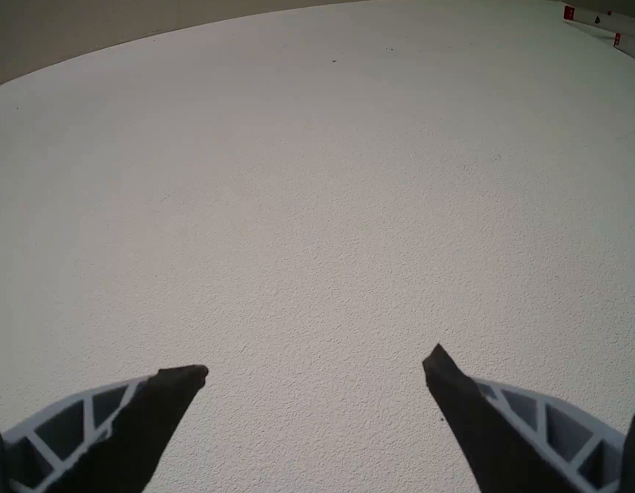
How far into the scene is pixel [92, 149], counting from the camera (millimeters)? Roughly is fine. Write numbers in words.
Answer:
Eight hundred forty-two millimetres.
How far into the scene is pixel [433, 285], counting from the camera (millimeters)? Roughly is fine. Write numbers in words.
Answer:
Five hundred millimetres.
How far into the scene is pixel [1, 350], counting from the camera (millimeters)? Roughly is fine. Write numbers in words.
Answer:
Four hundred fifty-four millimetres.
